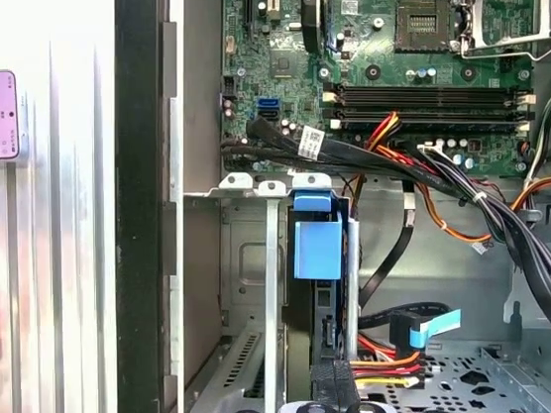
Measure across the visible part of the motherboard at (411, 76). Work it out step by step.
Actual span ≈ 24.1 cm
Opposite edges: (223, 76), (531, 76)
Span in the image = 531 − 223 = 308 px
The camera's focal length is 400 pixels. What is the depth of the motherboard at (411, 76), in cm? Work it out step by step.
Distance = focal length × actual span ÷ span in the image = 400 × 24.1 ÷ 308 = 31.3 cm
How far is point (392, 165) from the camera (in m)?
0.248
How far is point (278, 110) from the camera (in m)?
0.311
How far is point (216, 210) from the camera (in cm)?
31.9
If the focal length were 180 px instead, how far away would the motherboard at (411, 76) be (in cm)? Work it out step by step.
Distance = focal length × actual span ÷ span in the image = 180 × 24.1 ÷ 308 = 14.1 cm
